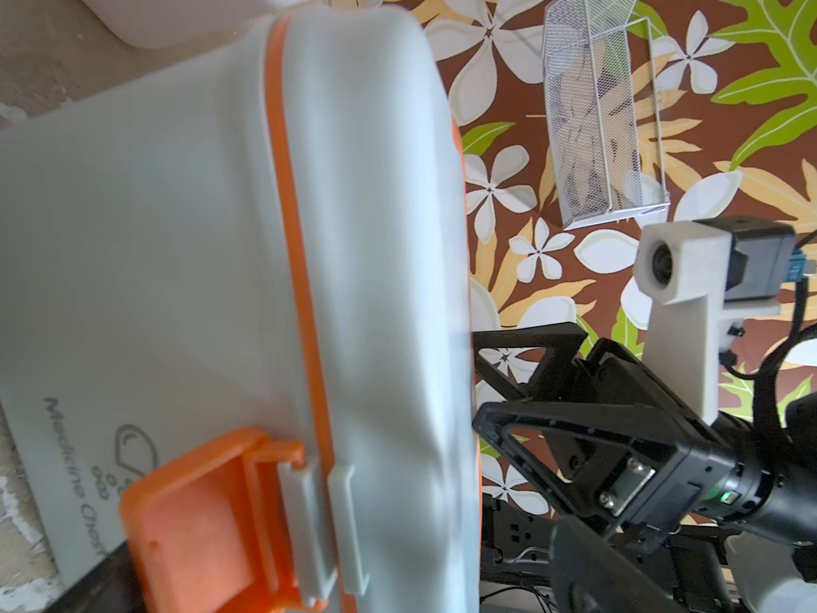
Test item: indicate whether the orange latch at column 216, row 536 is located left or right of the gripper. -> left
